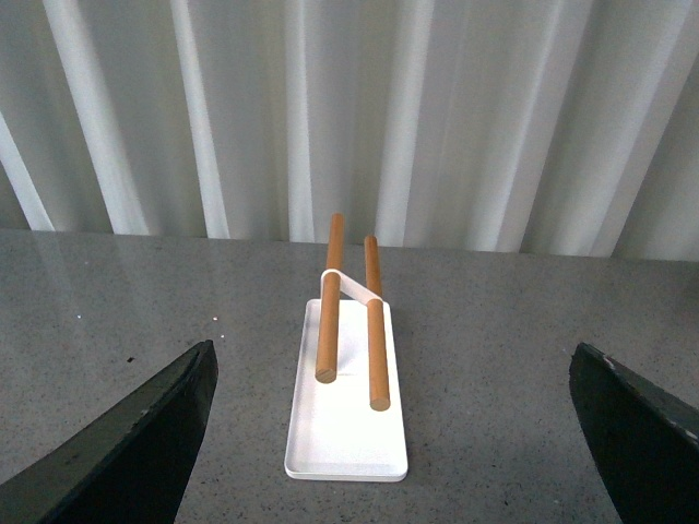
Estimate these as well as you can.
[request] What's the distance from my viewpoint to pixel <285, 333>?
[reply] 533 mm
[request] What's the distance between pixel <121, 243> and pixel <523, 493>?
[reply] 664 mm
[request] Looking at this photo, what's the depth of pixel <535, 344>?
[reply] 535 mm
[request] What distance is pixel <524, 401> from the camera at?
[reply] 456 mm
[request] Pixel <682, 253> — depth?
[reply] 739 mm
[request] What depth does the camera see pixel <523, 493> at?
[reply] 366 mm
